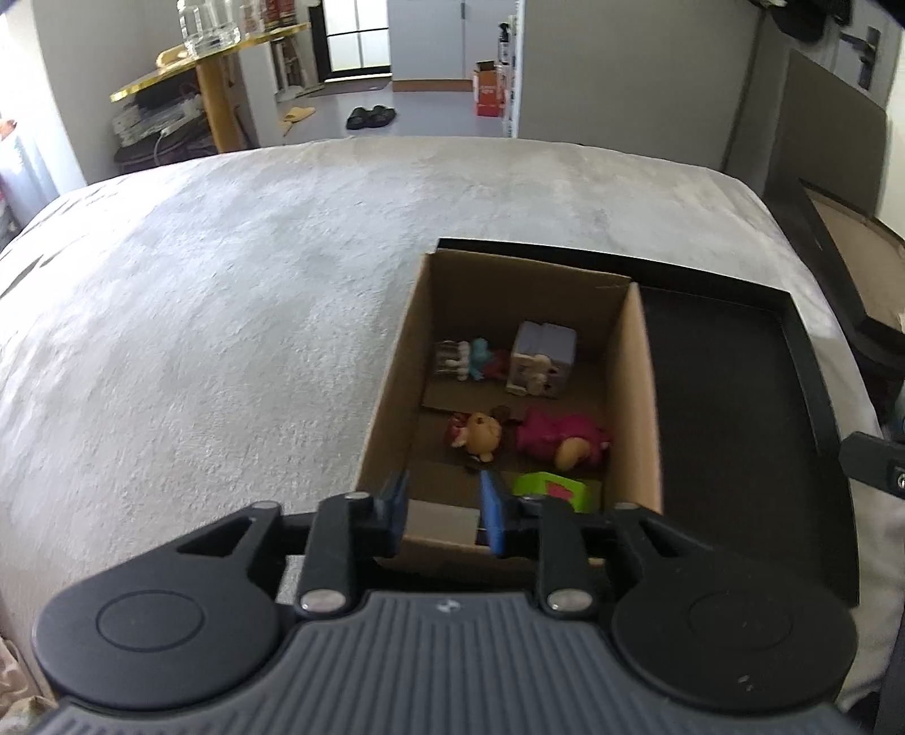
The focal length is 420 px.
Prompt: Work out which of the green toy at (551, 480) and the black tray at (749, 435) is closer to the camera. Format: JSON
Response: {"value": "green toy"}

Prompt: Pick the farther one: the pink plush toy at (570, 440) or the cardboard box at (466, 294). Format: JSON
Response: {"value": "cardboard box"}

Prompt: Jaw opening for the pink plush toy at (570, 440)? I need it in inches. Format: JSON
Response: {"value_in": 1.4}

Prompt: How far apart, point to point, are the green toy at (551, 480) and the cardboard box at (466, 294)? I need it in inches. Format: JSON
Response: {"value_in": 5.6}

